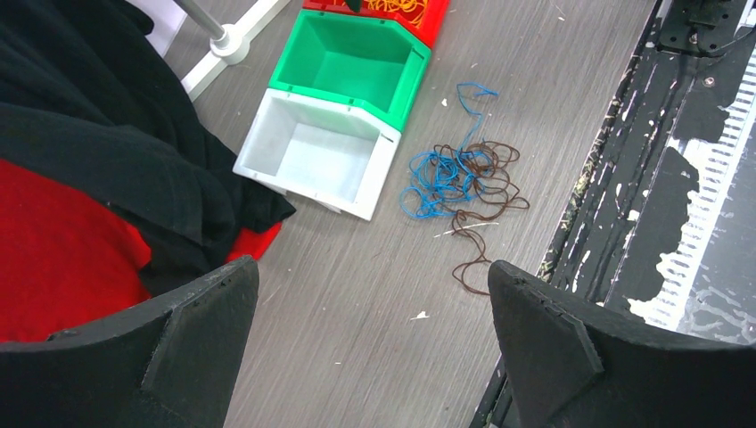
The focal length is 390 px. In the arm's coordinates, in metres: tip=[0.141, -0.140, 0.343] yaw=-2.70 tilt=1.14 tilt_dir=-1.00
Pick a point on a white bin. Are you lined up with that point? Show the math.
White bin: at (318, 149)
Where the gripper would land if it went straight down: (449, 296)
Gap right in the picture ≈ -0.175 m
Gap up in the picture ≈ 0.208 m
Picture right, in the arm's axes = (cos(yaw), sin(yaw)) = (cos(-2.70), sin(-2.70)) = (-0.904, -0.427)
Picture up, in the arm's axes = (-sin(yaw), cos(yaw)) = (0.427, -0.904)
Move = gap right * picture right + gap up * picture up = -0.175 * (-0.904, -0.427) + 0.208 * (0.427, -0.904) = (0.247, -0.113) m
New position = tip + move = (0.141, -0.140) + (0.247, -0.113) = (0.388, -0.253) m
Length of the move = sqrt(0.247^2 + (-0.113)^2) = 0.272 m
Lined up (within 0.02 m)? 0.272 >= 0.02, so no
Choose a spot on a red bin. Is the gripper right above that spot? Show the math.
Red bin: at (421, 20)
Where the gripper would land if it went straight down: (449, 296)
Gap right in the picture ≈ -0.015 m
Gap up in the picture ≈ 0.347 m
Picture right, in the arm's axes = (cos(yaw), sin(yaw)) = (cos(-2.70), sin(-2.70)) = (-0.904, -0.427)
Picture up, in the arm's axes = (-sin(yaw), cos(yaw)) = (0.427, -0.904)
Move = gap right * picture right + gap up * picture up = -0.015 * (-0.904, -0.427) + 0.347 * (0.427, -0.904) = (0.162, -0.307) m
New position = tip + move = (0.141, -0.140) + (0.162, -0.307) = (0.303, -0.447) m
Length of the move = sqrt(0.162^2 + (-0.307)^2) = 0.347 m
Lined up (within 0.02 m)? 0.347 >= 0.02, so no
